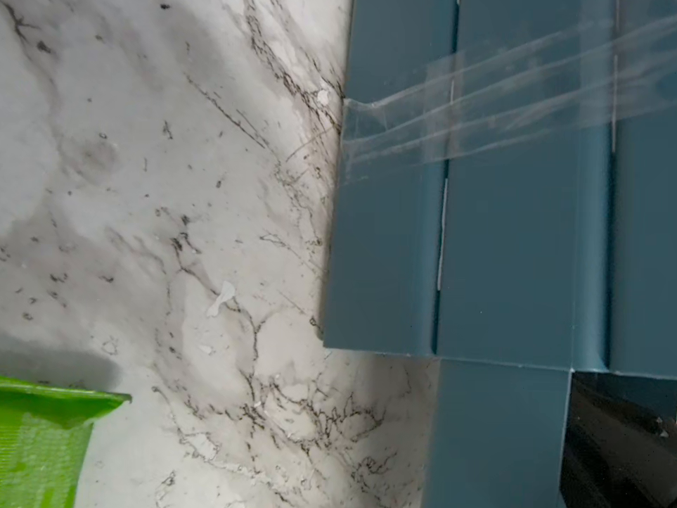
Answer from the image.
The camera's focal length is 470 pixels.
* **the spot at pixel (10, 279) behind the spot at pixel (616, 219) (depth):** 5 cm
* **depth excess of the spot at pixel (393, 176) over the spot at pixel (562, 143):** 7 cm
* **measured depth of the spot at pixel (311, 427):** 25 cm
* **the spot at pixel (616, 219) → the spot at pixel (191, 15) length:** 19 cm
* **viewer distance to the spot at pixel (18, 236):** 19 cm
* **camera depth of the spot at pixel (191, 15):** 23 cm
